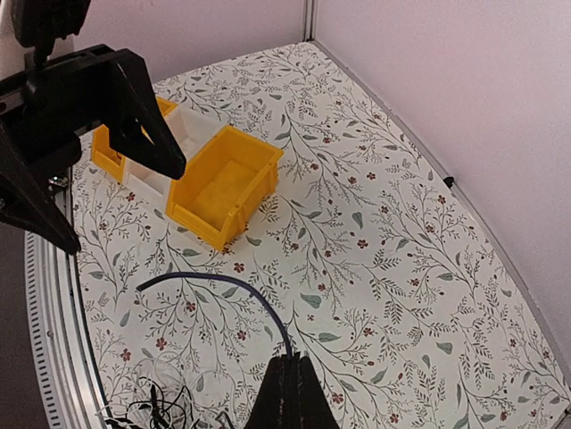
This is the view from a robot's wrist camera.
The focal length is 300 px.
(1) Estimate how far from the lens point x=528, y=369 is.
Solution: 0.360 m
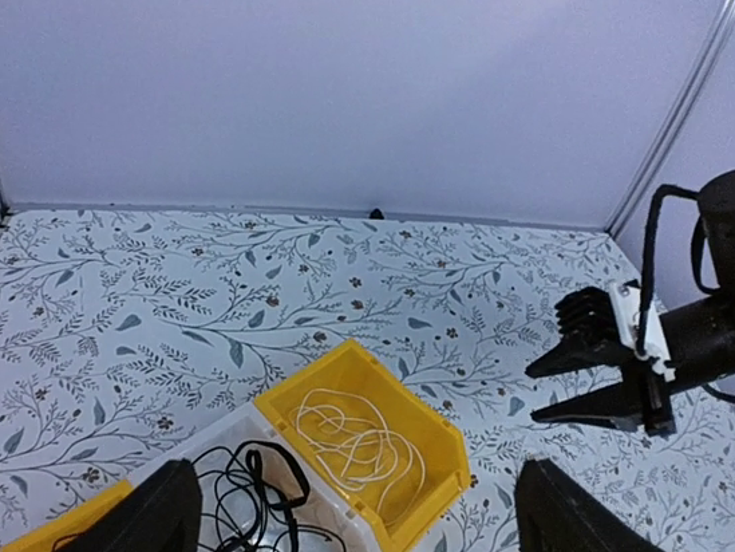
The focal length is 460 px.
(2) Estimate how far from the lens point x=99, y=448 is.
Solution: 0.358 m
